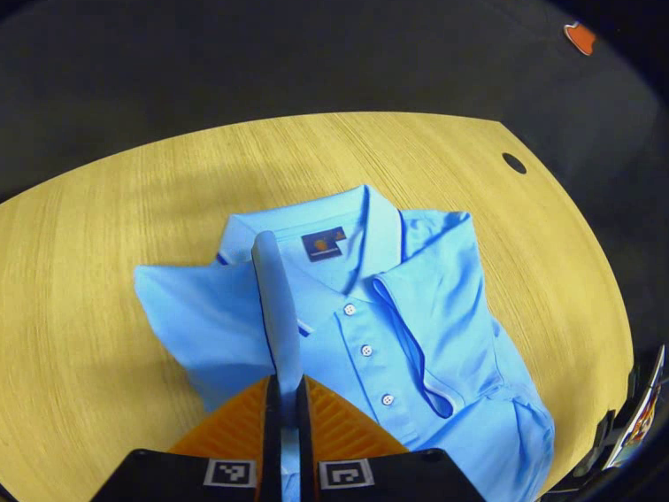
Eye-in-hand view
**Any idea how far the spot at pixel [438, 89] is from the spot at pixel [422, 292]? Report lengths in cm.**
About 37.6 cm.

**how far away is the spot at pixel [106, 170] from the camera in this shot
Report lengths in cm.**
Roughly 25.8 cm from the viewpoint.

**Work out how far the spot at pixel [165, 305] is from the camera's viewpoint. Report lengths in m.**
0.173 m.

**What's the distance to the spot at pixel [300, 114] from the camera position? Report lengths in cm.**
Maybe 36.2 cm.

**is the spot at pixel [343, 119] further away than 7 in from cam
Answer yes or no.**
yes

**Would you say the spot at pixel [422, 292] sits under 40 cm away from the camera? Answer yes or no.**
yes

